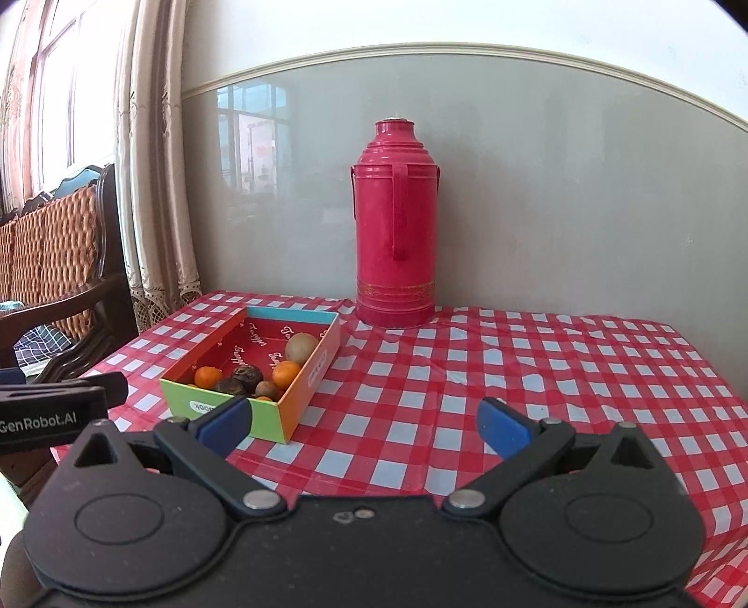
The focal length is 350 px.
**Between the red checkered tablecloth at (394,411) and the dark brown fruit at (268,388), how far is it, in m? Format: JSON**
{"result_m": 0.154}

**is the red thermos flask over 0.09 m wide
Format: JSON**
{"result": true}

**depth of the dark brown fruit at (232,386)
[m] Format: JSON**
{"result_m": 0.404}

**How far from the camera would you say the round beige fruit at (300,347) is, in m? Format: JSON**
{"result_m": 0.466}

